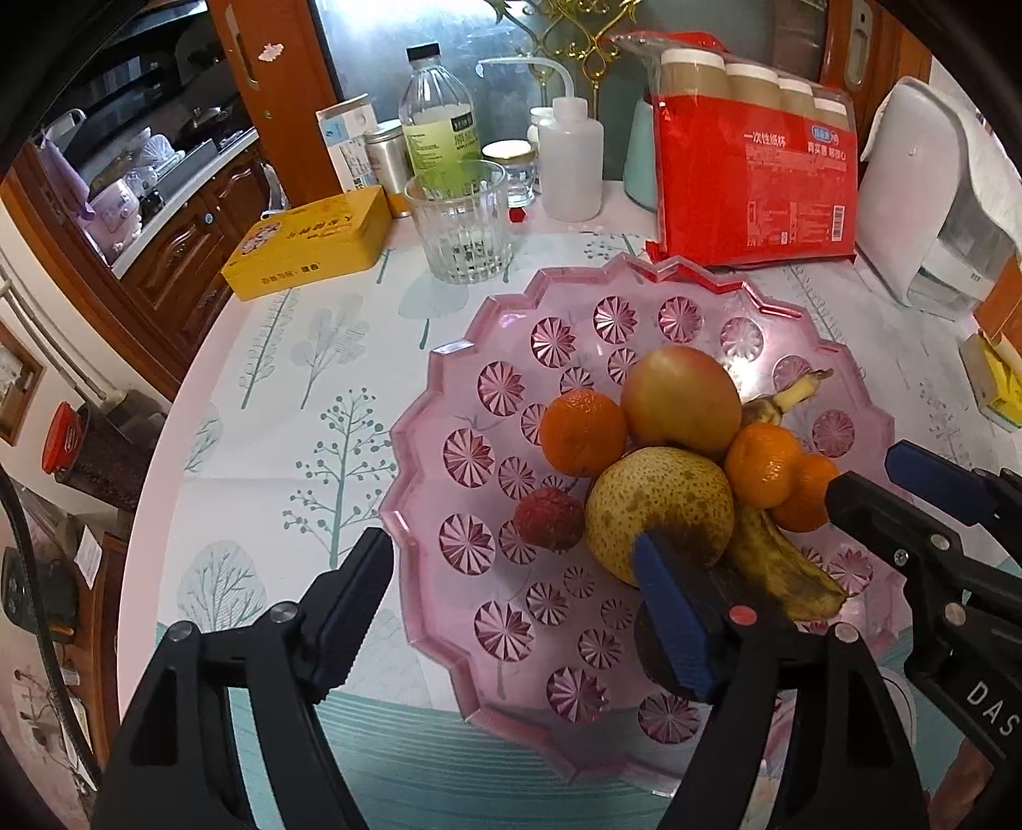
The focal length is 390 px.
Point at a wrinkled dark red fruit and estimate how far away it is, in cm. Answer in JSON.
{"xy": [548, 517], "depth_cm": 17.3}
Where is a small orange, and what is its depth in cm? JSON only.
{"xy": [583, 430], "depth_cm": 18.9}
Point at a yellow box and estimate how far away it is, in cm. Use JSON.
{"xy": [327, 237], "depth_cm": 31.0}
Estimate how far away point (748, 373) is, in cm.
21.5
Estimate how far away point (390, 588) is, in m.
0.206
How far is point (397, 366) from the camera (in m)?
0.281
